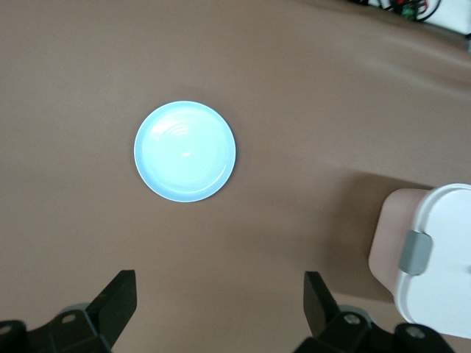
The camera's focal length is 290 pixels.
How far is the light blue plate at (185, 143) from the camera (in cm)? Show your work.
Real size ≈ 18.5 cm
Edges: (134, 151), (235, 151)
Size in the image = 235 − 134 = 101 px
Depth = focal length × real size / size in the image = 290 × 18.5 / 101 = 53.1 cm
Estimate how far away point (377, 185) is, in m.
0.58
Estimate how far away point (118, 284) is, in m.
0.13
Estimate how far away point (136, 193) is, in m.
0.54
